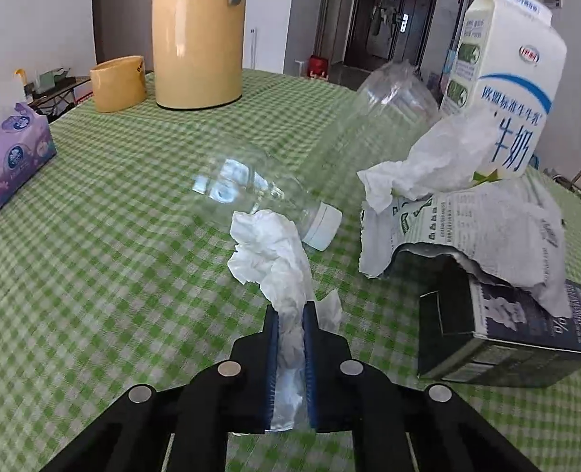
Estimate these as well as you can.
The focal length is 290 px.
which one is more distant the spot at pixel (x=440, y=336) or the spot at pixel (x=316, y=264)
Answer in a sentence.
Of the two, the spot at pixel (x=440, y=336) and the spot at pixel (x=316, y=264), the farther is the spot at pixel (x=316, y=264).
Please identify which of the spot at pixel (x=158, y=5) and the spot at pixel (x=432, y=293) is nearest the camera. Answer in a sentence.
Between the spot at pixel (x=158, y=5) and the spot at pixel (x=432, y=293), the one that comes first in depth is the spot at pixel (x=432, y=293).
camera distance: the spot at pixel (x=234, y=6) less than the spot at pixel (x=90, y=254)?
nope
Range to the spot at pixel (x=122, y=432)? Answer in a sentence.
In camera coordinates, the spot at pixel (x=122, y=432) has a depth of 0.047 meters.
